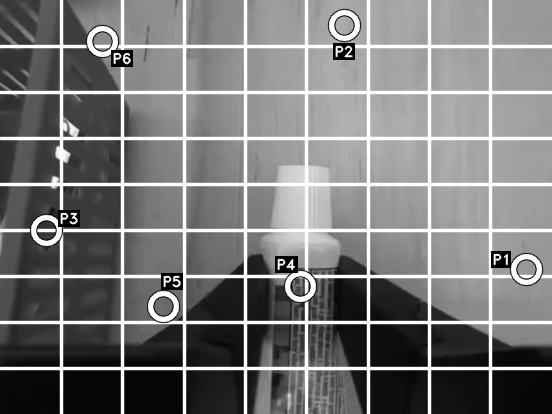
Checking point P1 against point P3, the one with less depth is point P3.
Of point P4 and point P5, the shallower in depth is point P4.
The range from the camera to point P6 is 139 mm.
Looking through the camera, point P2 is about 129 mm away.
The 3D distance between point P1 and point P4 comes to 70 mm.
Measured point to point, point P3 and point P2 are 112 mm apart.
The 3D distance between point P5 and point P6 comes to 101 mm.
